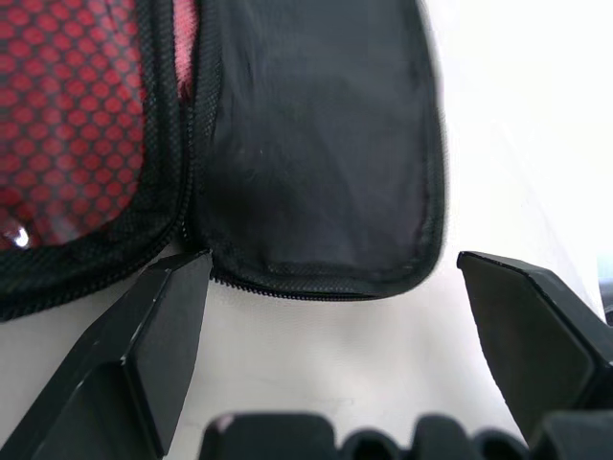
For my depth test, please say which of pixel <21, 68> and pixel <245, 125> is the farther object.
Pixel <245, 125>.
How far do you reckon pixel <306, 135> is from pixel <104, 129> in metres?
0.067 m.
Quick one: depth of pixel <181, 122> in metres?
0.095 m.
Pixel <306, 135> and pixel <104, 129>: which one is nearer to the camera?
Pixel <104, 129>.
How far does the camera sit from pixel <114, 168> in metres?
0.086 m.
